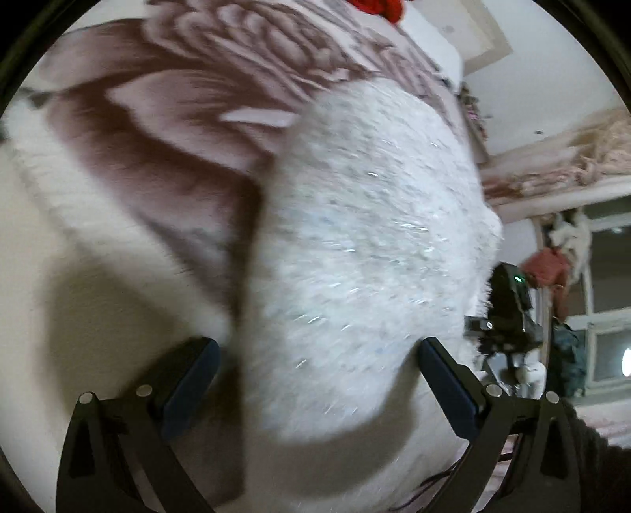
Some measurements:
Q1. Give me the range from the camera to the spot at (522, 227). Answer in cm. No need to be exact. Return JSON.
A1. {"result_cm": 111}

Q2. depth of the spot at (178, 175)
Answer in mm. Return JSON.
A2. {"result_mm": 111}

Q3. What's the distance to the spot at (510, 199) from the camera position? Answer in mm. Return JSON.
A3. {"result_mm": 1089}

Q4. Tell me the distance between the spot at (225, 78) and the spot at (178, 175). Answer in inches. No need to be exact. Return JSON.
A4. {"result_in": 4}

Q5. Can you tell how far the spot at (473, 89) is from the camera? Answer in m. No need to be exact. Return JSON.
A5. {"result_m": 1.02}

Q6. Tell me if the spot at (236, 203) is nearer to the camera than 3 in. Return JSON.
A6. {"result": false}

